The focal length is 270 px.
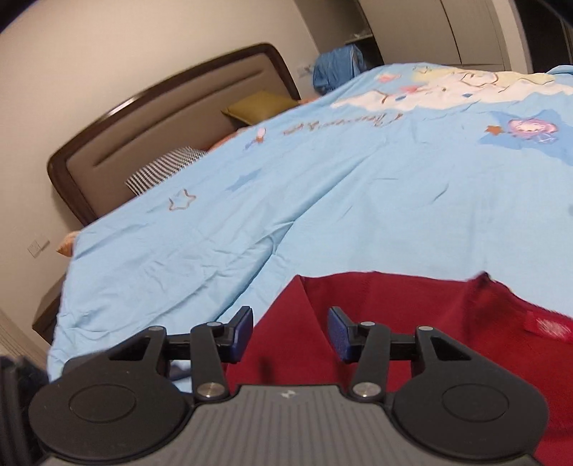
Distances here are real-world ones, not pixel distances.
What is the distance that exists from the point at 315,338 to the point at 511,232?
0.751ft

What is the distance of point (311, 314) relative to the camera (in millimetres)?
205

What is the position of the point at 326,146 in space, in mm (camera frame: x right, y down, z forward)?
(89, -243, 595)

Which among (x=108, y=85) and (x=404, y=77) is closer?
(x=404, y=77)

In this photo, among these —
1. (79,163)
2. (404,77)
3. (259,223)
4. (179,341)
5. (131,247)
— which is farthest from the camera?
(79,163)

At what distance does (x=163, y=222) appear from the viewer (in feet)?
1.913

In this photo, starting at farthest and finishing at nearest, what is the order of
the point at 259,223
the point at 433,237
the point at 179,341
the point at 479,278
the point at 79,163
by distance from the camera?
the point at 79,163
the point at 259,223
the point at 433,237
the point at 479,278
the point at 179,341

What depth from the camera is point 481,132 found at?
374mm

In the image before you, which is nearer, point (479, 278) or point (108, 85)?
point (479, 278)

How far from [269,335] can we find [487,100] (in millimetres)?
784

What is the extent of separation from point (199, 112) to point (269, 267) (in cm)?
154.5

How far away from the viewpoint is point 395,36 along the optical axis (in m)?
1.782

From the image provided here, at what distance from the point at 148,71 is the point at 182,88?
0.372 metres

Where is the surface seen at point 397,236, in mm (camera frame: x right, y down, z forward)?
(121, -13, 278)

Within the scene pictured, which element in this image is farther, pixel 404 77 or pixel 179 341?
pixel 404 77

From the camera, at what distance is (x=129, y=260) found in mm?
493

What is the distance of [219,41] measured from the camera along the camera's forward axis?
158.3 cm

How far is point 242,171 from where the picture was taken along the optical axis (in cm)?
66.7

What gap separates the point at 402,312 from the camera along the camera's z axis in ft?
0.623

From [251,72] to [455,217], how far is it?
74.78 inches

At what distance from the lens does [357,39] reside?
2.182 metres

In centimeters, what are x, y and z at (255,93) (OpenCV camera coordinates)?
(-24.3, -110.1, 164.6)

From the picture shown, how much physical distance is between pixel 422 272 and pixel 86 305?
54.5 cm
